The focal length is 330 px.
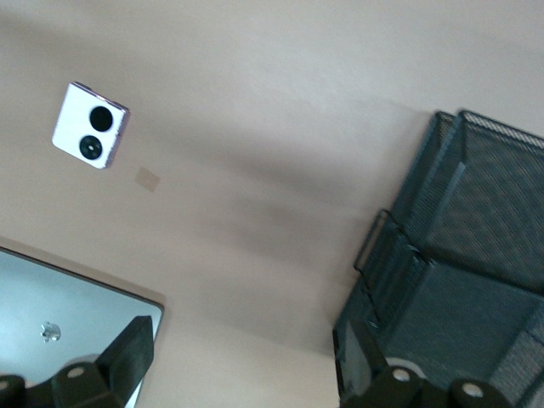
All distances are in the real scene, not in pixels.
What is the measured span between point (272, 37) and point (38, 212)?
0.400 m

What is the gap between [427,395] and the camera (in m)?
0.101

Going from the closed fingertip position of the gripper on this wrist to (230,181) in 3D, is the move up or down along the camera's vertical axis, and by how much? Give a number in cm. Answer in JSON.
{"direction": "up", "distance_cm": 9.1}

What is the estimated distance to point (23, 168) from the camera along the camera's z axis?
0.448 meters

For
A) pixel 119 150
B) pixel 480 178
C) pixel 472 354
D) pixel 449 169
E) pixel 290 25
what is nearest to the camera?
pixel 449 169

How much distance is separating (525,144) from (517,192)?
5.9cm

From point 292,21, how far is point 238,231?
0.268m

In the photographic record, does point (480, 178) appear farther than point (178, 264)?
No

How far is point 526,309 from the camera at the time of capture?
0.445 meters

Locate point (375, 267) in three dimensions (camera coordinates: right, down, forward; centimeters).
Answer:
(12.1, 7.4, 39.3)

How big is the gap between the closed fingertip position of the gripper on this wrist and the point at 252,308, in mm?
331

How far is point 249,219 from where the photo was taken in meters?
0.445

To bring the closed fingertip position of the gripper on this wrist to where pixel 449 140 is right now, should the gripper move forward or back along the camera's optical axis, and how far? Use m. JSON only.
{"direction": "forward", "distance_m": 0.164}

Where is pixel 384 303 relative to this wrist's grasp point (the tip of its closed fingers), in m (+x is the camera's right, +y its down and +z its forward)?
(0.122, 0.039, 0.167)

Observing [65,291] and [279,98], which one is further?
[65,291]

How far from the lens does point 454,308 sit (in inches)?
17.83

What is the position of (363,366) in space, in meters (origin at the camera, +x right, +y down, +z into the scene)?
(0.033, 0.059, 0.120)

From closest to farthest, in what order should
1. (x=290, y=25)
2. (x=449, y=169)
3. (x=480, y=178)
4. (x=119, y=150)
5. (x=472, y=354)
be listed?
(x=449, y=169)
(x=290, y=25)
(x=480, y=178)
(x=119, y=150)
(x=472, y=354)

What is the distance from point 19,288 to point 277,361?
15.94 inches

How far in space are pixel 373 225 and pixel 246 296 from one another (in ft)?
0.675

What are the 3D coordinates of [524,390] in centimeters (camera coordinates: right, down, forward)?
(31.9, 23.6, 41.7)

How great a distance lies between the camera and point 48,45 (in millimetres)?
403

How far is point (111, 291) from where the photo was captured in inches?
18.91

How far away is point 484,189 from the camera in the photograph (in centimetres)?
40.9

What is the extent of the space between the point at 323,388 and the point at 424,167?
0.369 meters

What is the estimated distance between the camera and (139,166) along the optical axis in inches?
17.18

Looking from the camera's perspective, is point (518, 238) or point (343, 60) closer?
point (343, 60)
